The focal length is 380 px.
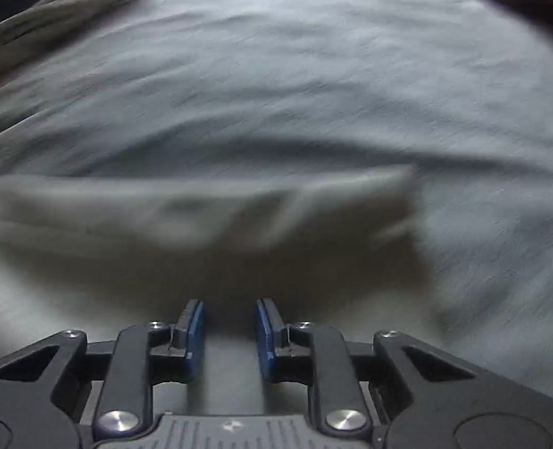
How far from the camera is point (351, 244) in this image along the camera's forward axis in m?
0.173

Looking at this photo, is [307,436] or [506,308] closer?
[307,436]

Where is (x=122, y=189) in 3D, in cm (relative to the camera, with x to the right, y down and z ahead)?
(-8.0, -1.8, 19.2)

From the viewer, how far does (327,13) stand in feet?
1.428

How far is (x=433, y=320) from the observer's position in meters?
0.155

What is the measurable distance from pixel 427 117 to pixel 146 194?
0.674 ft

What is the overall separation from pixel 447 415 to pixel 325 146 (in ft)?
0.639

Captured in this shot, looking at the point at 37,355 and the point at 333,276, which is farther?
the point at 333,276

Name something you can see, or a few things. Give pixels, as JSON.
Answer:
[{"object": "garment", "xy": [226, 213]}]

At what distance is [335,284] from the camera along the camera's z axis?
0.158 metres

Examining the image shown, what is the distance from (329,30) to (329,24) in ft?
0.076

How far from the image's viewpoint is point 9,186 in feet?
0.626

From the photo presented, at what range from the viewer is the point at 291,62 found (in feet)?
1.065

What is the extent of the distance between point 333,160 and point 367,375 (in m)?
0.157

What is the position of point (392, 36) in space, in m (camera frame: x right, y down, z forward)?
(0.134, -0.207, 0.388)

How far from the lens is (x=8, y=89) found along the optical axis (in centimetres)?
30.7

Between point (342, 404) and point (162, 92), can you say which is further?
point (162, 92)

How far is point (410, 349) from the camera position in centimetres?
8.3
